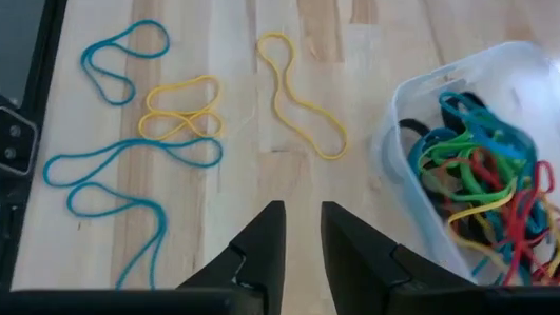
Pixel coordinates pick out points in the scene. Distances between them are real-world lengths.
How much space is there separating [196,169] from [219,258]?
0.754 feet

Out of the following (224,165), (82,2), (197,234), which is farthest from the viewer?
(82,2)

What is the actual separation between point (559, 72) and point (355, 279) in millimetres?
412

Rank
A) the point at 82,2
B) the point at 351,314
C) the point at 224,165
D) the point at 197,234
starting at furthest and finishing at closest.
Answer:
the point at 82,2, the point at 224,165, the point at 197,234, the point at 351,314

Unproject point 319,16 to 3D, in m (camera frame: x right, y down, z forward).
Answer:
(0.040, -0.146, 0.357)

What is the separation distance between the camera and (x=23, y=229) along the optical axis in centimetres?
26.2

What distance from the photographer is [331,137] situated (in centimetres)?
31.2

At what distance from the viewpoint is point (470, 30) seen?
1.211 feet

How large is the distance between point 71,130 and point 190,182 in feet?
0.373

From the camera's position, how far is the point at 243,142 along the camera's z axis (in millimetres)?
303

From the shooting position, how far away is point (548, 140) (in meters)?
0.331

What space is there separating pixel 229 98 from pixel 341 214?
0.790 ft

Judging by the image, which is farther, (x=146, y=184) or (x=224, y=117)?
(x=224, y=117)

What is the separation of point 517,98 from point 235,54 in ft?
0.933

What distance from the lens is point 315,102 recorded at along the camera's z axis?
322mm

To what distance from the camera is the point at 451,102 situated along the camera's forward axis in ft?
0.960

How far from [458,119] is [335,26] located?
15.3 centimetres

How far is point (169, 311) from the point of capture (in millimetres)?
34

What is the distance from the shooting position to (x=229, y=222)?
0.278 meters

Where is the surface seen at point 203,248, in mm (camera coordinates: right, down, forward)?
(-61, 71, 270)

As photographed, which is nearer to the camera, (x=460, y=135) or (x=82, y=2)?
(x=460, y=135)

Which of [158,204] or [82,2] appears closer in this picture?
[158,204]

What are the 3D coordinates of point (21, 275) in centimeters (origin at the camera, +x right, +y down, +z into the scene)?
(-19.3, 8.8, 25.1)
